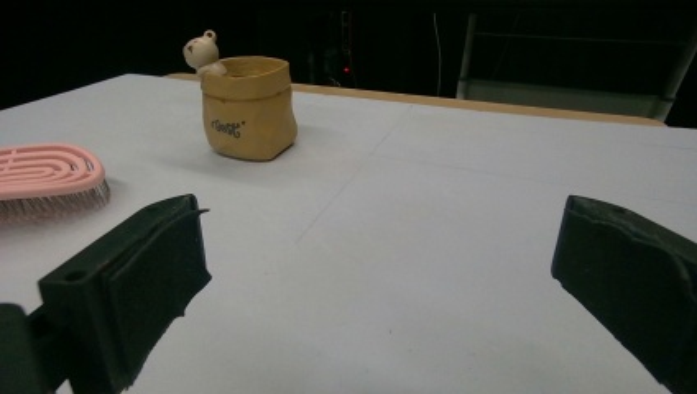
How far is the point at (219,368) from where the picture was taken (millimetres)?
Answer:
Approximately 156mm.
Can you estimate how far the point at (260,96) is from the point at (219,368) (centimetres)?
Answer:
Around 20.8cm.
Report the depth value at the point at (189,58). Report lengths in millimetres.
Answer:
Roughly 287mm from the viewpoint.
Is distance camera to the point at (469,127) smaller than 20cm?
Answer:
No
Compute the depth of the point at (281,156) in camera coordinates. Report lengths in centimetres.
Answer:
Somewhere near 32.9cm.
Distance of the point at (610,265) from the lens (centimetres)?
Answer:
Its depth is about 7.2cm.
